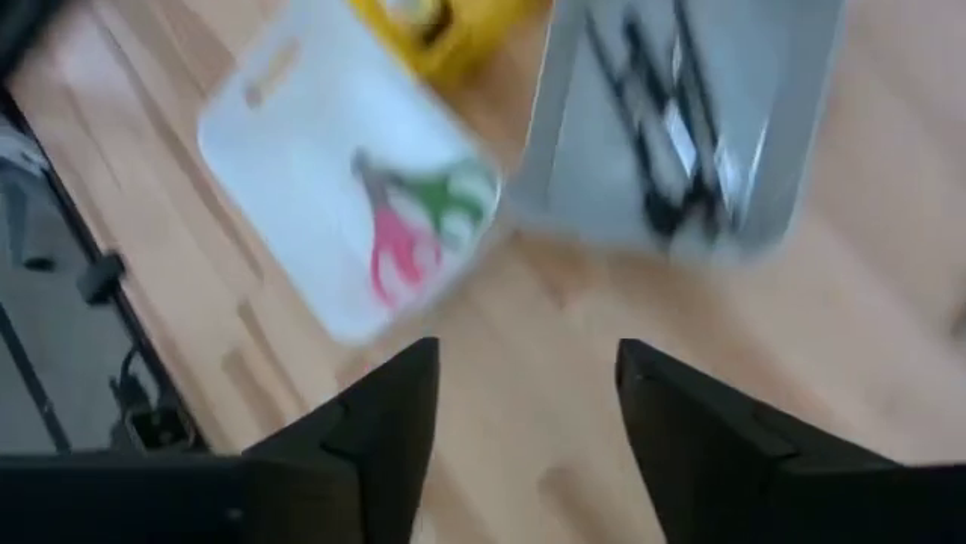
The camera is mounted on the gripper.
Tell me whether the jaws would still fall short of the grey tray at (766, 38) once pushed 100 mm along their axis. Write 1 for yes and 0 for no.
1
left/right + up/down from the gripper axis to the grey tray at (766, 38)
right 15.9 cm, up 8.6 cm
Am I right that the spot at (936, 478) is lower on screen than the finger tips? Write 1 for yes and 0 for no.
1
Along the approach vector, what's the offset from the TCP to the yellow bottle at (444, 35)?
25.1 cm
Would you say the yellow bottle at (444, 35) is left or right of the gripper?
left
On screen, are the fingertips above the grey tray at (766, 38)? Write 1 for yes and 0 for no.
0
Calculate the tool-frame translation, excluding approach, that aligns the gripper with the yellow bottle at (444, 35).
left 3.6 cm, up 8.9 cm
